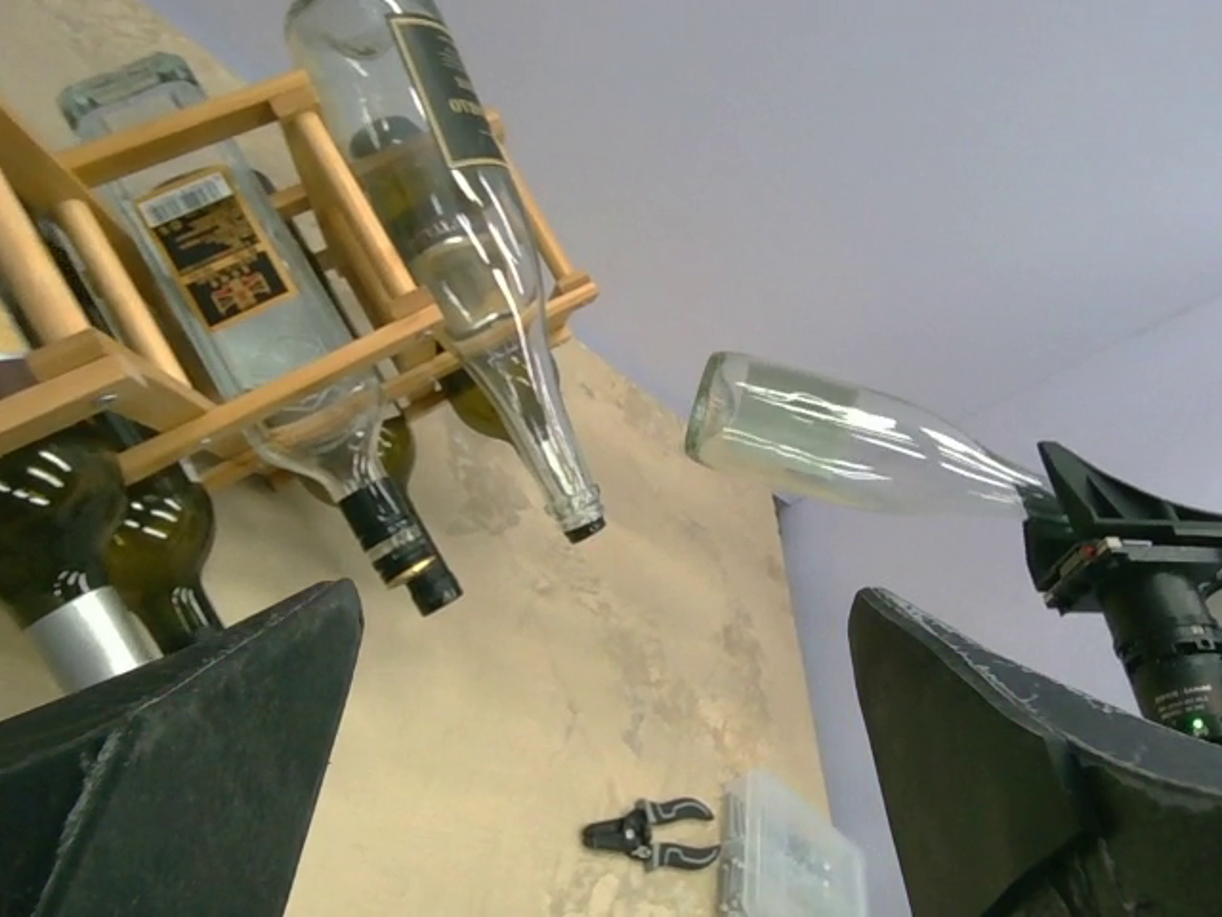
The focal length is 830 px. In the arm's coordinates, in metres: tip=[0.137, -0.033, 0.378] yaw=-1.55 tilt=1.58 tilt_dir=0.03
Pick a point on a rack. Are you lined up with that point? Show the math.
Rack: pixel (73, 354)
Where the gripper would land if lowered straight down: left of the picture
Offset right in the picture: about -0.082 m, after correcting for the viewing angle (in raw pixels, the point is right of the landing spot)
Offset up in the picture: about 0.099 m
Picture right, in the arm's axes = (cos(yaw), sin(yaw)) = (cos(-1.55), sin(-1.55)) = (0.021, -1.000)
Picture up, in the arm's axes = (-sin(yaw), cos(yaw)) = (1.000, 0.021)
Move = offset right * picture right + offset up * picture up = -0.082 * (0.021, -1.000) + 0.099 * (1.000, 0.021) = (0.097, 0.084) m
New position = tip + move = (0.137, -0.033) + (0.097, 0.084) = (0.234, 0.051) m
Distance to move = sqrt(0.097^2 + 0.084^2) = 0.128 m
Lined up (within 0.02 m)? 0.128 >= 0.02, so no
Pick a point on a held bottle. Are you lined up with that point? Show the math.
Held bottle: pixel (837, 444)
Where the gripper would land if lowered straight down: left of the picture
Offset right in the picture: about 0.290 m
Offset up in the picture: about 0.295 m
Picture right, in the arm's axes = (cos(yaw), sin(yaw)) = (cos(-1.55), sin(-1.55)) = (0.021, -1.000)
Picture up, in the arm's axes = (-sin(yaw), cos(yaw)) = (1.000, 0.021)
Move = offset right * picture right + offset up * picture up = 0.290 * (0.021, -1.000) + 0.295 * (1.000, 0.021) = (0.301, -0.284) m
New position = tip + move = (0.137, -0.033) + (0.301, -0.284) = (0.438, -0.317) m
Distance to move = sqrt(0.301^2 + (-0.284)^2) = 0.414 m
Lined up (within 0.02 m)? 0.414 >= 0.02, so no
